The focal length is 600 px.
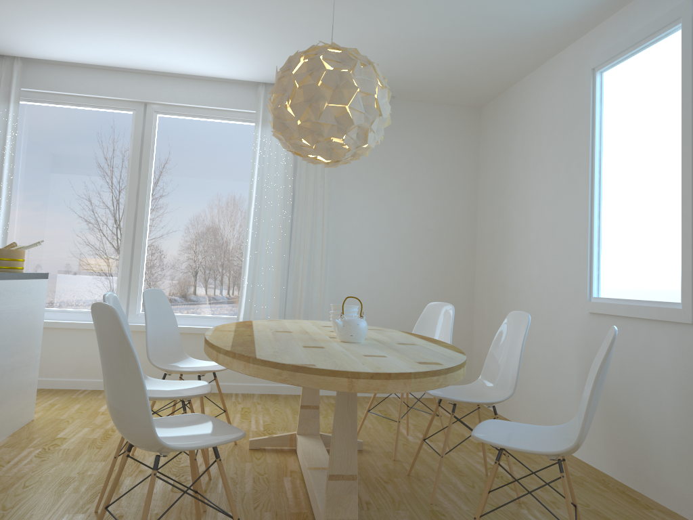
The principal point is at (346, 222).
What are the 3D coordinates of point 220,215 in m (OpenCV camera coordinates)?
(-1.12, -0.06, 5.31)

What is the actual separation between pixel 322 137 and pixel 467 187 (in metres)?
3.03

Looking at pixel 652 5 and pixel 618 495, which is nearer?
pixel 618 495

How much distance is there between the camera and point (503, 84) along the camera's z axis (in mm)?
5006

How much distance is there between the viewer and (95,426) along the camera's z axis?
3.81 metres

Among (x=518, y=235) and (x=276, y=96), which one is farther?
(x=518, y=235)

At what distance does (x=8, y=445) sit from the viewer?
3320 mm

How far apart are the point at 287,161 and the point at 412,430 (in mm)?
2488

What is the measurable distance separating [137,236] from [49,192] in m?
0.82

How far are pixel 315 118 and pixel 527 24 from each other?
1834 millimetres

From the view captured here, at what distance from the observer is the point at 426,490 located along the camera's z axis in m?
2.96

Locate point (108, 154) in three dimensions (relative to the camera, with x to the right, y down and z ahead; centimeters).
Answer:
(-206, -59, 520)

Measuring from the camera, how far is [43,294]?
3.92 metres

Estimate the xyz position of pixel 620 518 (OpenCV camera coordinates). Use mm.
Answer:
(1250, 1352, 2735)

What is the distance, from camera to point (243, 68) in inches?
195

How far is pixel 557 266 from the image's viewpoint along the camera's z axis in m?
4.09

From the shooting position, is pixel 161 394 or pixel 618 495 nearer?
pixel 161 394

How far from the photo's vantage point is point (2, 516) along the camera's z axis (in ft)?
7.85

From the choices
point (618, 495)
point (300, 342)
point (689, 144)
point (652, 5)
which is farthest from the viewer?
point (652, 5)

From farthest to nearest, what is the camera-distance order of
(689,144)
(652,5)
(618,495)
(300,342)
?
(652,5), (618,495), (689,144), (300,342)

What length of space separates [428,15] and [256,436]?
2871 millimetres

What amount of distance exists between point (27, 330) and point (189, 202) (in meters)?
1.90

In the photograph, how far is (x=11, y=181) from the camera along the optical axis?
4951 millimetres
